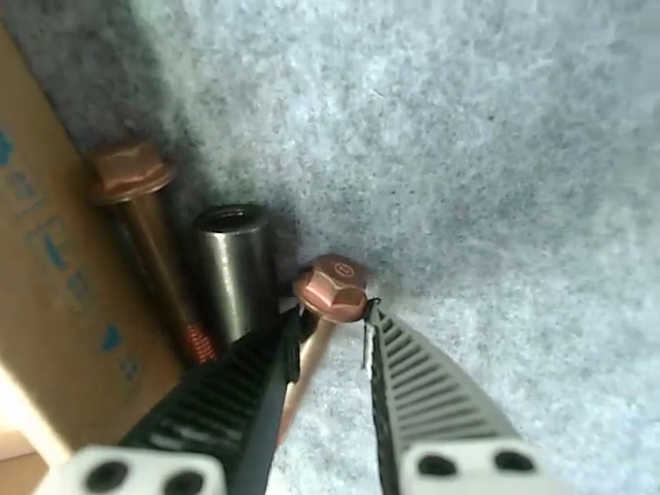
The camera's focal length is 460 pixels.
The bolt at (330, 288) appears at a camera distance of 11 cm.
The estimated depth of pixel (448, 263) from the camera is 12 cm.
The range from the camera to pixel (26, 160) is 9 cm.
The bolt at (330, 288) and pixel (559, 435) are 10 cm apart.
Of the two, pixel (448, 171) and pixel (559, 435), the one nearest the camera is pixel (448, 171).
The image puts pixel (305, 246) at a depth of 12 cm.
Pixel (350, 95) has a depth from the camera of 10 cm.
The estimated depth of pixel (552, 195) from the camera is 12 cm.
